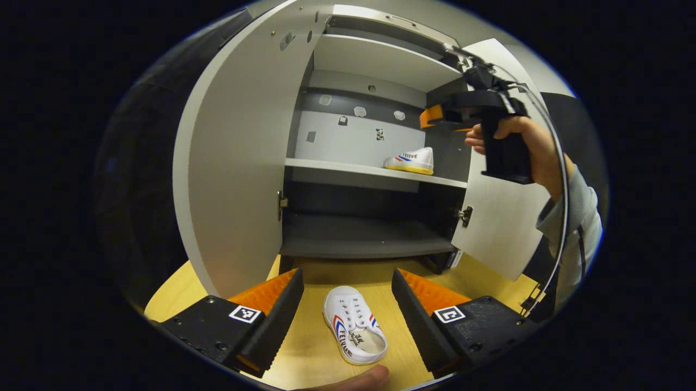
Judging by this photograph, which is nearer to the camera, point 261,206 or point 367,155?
point 261,206

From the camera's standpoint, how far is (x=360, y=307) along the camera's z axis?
0.800 feet

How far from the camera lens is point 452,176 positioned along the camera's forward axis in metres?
0.45

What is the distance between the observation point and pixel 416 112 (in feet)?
1.85

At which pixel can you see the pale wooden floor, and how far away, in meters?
[478,271], 0.409 meters

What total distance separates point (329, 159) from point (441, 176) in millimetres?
383

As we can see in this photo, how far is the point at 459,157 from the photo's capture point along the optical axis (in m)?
0.42

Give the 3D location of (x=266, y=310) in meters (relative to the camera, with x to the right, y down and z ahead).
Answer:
(-0.048, 0.076, 0.075)

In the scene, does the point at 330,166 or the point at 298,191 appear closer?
the point at 330,166

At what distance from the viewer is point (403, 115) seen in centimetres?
56.3

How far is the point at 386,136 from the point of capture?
1.903 feet

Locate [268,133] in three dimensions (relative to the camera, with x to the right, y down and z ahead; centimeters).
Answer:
(-10.1, -9.4, 19.4)

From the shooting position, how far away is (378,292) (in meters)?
0.33

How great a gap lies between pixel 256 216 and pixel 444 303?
21.4 cm

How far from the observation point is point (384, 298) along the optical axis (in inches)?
12.36

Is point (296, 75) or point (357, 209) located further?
point (357, 209)

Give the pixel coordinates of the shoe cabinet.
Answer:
(375, 54)

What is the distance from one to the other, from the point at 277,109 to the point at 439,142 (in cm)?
52.7

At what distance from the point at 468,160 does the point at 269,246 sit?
0.51m
